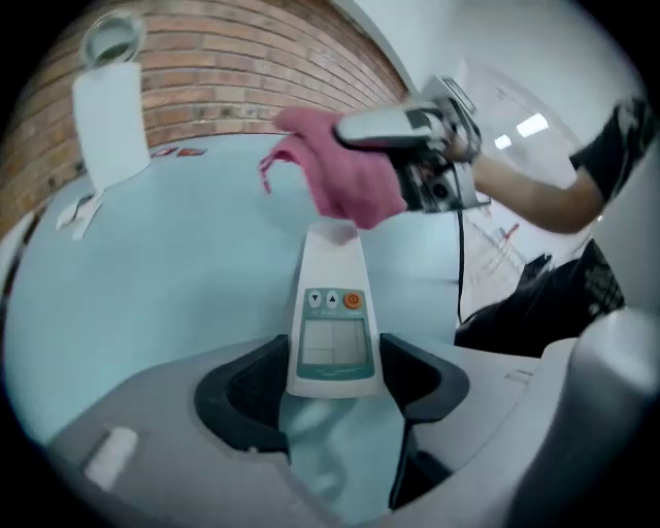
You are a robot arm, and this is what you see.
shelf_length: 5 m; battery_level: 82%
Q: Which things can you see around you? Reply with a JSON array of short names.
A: ["pink cloth", "white handheld device with a screen", "light blue table", "brick wall", "black gripper jaws", "second gripper", "person's arm", "white cylinder", "jar"]
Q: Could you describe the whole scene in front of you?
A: You are looking over a light blue tabletop beside a brick wall, with a white handheld device with a screen and buttons between your black jaws. Above it, another gripper holds a bunched pink cloth, and a person's arm reaches in from the right. A white cylinder with a jar on top stands at the far left.
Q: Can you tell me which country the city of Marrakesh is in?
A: Marrakesh is in Morocco.
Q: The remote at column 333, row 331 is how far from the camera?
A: about 0.103 meters
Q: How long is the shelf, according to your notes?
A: The shelf is 5 m long.
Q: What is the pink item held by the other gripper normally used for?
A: Wiping and cleaning things
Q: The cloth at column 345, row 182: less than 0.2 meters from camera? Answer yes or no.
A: yes
